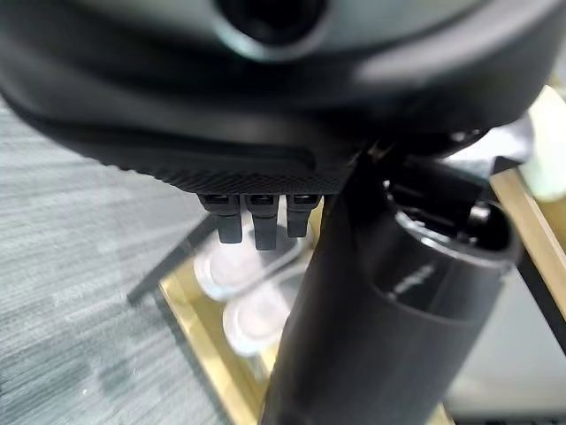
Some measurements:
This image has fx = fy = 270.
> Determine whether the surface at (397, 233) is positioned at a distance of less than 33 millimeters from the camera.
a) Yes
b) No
b) No
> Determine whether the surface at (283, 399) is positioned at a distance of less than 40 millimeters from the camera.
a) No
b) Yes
a) No
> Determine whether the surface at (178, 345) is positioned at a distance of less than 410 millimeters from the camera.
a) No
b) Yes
a) No
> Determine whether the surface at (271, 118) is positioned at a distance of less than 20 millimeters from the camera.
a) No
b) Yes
a) No
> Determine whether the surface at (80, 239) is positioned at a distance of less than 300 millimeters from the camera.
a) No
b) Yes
a) No
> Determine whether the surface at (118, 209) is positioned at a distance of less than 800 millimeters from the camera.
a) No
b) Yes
b) Yes
